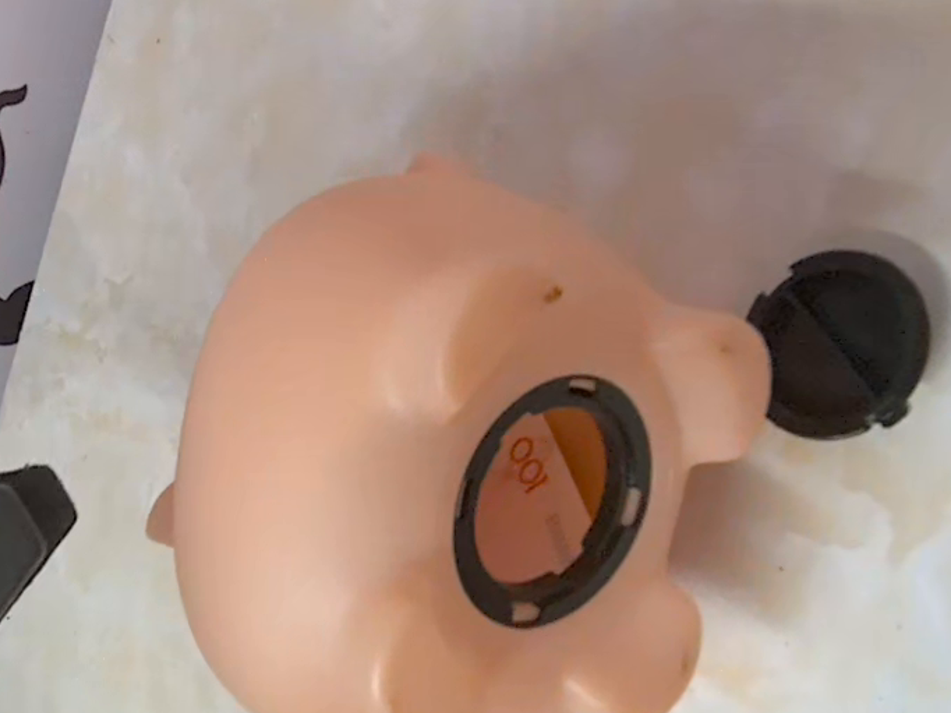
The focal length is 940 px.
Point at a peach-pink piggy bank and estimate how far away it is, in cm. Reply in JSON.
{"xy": [459, 408], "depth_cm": 14.1}
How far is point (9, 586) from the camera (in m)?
0.17
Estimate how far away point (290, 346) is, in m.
0.16
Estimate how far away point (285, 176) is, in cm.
33.6
